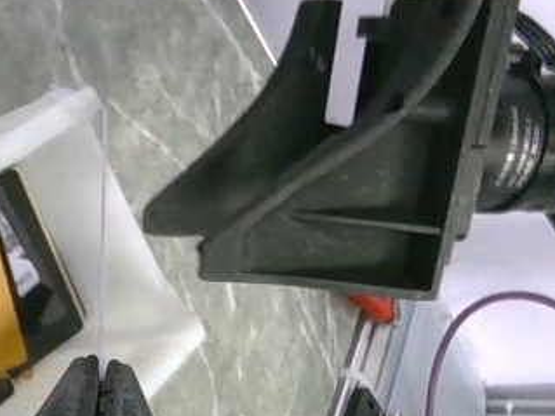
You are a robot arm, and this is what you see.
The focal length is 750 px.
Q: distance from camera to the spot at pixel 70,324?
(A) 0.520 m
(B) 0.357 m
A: (B) 0.357 m
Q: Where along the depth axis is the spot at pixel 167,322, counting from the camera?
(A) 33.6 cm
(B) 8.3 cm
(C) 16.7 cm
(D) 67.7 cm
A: (A) 33.6 cm
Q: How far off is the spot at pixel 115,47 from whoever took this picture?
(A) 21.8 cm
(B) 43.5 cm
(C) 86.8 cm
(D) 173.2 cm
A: (B) 43.5 cm
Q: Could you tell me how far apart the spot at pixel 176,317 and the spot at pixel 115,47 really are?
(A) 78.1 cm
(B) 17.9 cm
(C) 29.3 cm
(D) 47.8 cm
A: (B) 17.9 cm
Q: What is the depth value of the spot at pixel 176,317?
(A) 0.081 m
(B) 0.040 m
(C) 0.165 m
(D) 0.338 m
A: (D) 0.338 m
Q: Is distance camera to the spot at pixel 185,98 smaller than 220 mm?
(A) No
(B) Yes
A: (A) No
